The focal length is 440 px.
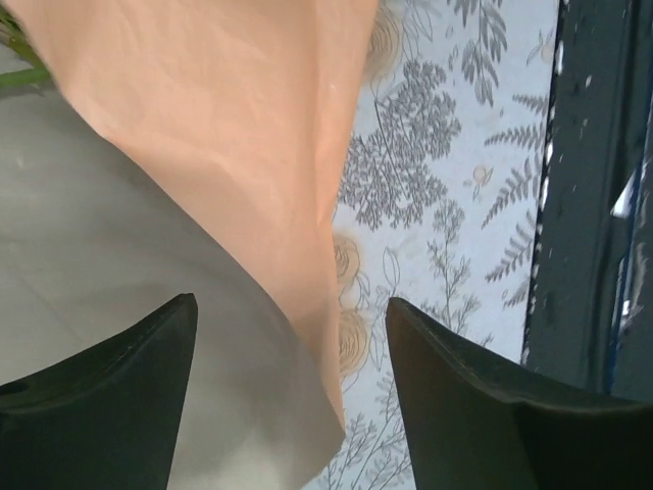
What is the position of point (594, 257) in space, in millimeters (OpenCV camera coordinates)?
(154, 7, 261)

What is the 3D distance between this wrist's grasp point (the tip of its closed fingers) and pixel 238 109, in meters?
0.065

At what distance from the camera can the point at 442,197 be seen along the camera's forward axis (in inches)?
9.02

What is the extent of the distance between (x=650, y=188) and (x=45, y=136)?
31.4 centimetres

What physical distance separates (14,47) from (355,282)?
0.584ft

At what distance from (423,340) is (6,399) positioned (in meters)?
0.085

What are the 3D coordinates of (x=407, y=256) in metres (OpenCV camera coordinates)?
(0.041, 0.006, 0.227)

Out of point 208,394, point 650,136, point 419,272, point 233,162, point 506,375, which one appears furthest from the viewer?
point 650,136

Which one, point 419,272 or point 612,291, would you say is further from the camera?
point 612,291

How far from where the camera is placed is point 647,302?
0.269 metres

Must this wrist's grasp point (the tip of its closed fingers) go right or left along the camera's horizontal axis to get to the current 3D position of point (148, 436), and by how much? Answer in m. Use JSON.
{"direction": "left", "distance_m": 0.030}

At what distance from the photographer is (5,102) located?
168 mm

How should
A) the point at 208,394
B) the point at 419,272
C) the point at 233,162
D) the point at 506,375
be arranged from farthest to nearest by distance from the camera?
the point at 419,272 > the point at 208,394 > the point at 233,162 > the point at 506,375

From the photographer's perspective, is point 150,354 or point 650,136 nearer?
point 150,354

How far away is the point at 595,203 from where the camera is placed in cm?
25.6

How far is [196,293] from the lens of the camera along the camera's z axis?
0.199 m

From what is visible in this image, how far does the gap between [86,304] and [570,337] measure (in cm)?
26.1

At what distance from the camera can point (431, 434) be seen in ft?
0.335

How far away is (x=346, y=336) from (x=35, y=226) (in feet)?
0.493

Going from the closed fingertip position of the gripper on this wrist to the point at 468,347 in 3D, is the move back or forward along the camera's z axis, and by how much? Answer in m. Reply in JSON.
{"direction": "back", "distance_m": 0.047}

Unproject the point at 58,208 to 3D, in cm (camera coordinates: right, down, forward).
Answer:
(-11.3, -1.5, 17.8)

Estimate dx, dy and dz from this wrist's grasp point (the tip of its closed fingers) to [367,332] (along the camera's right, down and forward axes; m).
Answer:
(0.032, 0.024, 0.077)

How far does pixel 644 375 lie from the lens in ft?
0.905

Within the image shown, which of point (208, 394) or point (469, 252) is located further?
point (469, 252)

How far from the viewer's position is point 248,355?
0.209 metres

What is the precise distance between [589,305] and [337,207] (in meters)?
0.165

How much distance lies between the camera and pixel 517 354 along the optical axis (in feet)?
0.831
